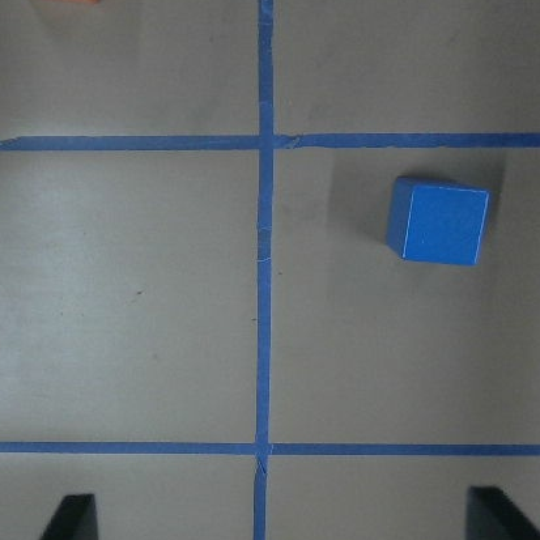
Say the move that gets the fingers lined up with the blue block at [437, 216]. Answer in a sentence. For a straight-on approach to the blue block at [437, 216], shift the end effector 11.8cm right and 7.6cm up.
how much further forward from the fingertips to the blue block at [437, 216]
Answer in a sentence. To be level with the blue block at [437, 216], the gripper must still advance 23.7cm.
